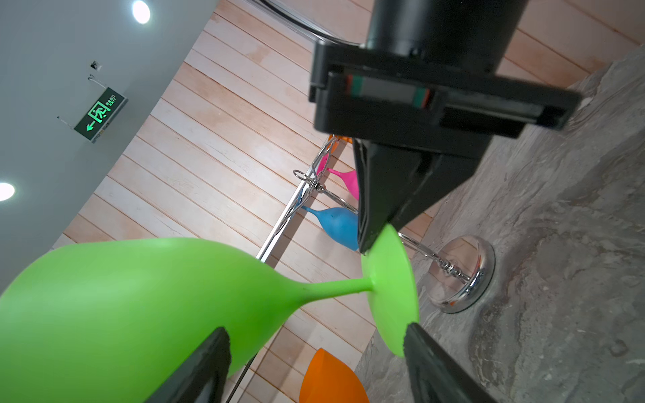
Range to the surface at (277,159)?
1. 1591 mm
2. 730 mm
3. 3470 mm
2
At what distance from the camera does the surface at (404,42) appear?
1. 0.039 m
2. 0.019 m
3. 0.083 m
3
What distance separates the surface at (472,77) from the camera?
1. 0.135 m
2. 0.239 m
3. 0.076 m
3
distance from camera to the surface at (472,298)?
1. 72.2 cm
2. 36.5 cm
2
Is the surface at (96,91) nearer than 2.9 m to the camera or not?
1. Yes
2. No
1
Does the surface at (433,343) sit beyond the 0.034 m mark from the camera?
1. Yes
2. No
1
